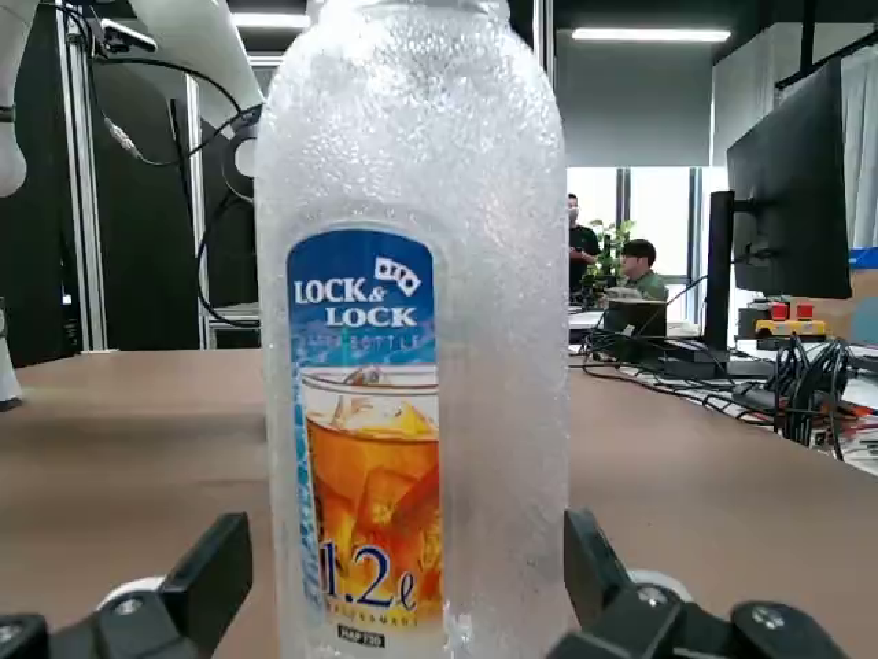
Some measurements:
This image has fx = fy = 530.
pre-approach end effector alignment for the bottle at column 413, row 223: right: 0 cm, up: 8 cm
